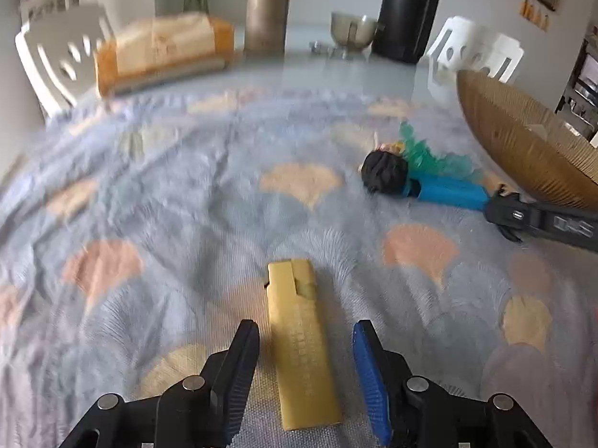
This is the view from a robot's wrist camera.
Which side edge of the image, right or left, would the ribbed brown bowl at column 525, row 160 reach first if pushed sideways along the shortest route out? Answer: right
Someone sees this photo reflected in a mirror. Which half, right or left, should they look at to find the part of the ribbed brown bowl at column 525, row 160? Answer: left
